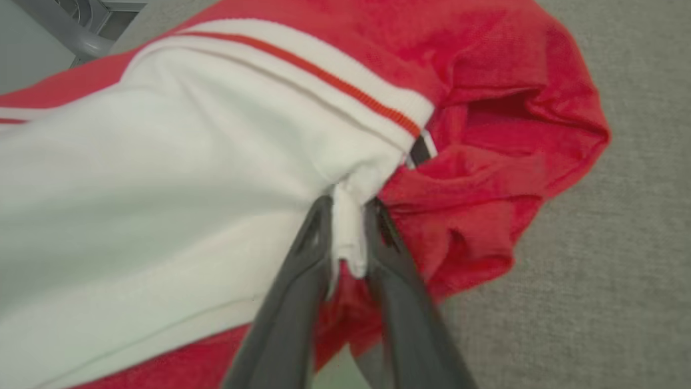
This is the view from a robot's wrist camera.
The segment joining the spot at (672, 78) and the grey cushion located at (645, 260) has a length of 7.8 cm.
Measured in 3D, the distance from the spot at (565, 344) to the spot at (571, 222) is 3.7 cm.
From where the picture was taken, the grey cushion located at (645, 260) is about 9.7 cm away.
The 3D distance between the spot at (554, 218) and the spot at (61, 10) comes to 70.9 cm.
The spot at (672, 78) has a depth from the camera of 12.2 cm.
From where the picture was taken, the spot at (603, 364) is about 8.8 cm away.
